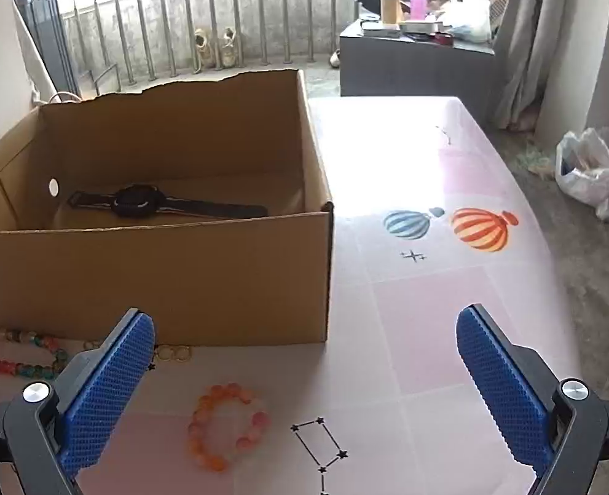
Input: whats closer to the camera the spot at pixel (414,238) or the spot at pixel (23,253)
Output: Looks like the spot at pixel (23,253).
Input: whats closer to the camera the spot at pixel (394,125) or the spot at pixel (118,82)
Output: Looks like the spot at pixel (394,125).
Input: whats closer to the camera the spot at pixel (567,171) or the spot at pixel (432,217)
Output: Looks like the spot at pixel (432,217).
